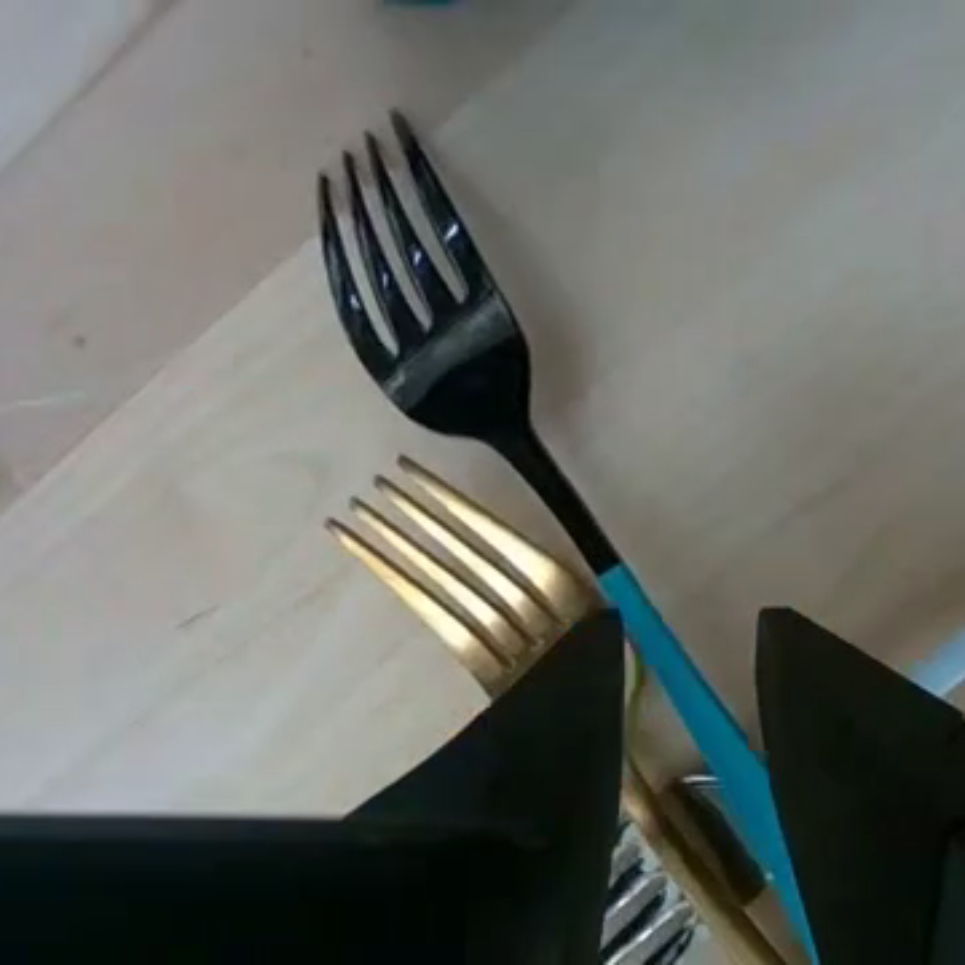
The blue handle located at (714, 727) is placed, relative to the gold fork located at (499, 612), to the right in this shot.
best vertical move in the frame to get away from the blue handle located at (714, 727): up
